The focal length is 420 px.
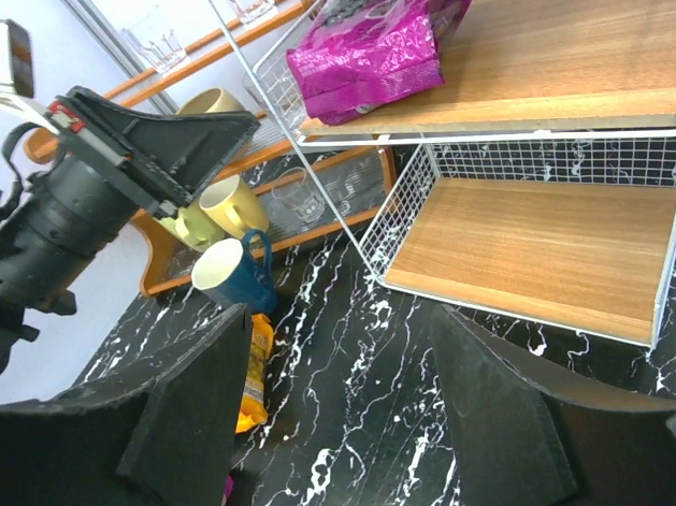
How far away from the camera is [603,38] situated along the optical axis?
274mm

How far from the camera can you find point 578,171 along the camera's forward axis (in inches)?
20.83

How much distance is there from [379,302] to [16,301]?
1.248 feet

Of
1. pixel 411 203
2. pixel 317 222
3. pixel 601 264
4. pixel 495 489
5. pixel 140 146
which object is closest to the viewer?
pixel 495 489

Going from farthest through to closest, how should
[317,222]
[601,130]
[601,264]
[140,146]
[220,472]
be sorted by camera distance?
1. [317,222]
2. [601,264]
3. [140,146]
4. [601,130]
5. [220,472]

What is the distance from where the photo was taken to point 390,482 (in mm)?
405

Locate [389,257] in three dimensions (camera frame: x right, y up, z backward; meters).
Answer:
(0.072, -0.006, -0.587)

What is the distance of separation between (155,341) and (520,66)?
662 millimetres

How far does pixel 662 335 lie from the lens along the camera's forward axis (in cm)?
37.7

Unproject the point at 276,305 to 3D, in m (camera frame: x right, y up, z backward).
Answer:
(-0.091, -0.078, -0.627)

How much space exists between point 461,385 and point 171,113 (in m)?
0.936

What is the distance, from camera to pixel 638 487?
4.9 centimetres

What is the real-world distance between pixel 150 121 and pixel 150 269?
564 mm

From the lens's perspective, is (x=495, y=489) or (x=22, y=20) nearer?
(x=495, y=489)

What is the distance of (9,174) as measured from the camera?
69.2 cm

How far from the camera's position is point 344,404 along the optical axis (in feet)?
1.570

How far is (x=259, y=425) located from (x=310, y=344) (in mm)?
117

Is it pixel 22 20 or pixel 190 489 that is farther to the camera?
pixel 22 20

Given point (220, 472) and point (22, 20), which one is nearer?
point (220, 472)

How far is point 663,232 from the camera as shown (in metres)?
0.422

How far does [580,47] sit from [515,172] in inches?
11.99

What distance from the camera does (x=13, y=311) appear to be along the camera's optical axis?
289 millimetres

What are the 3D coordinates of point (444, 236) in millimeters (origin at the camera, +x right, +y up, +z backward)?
(139, 21, -549)
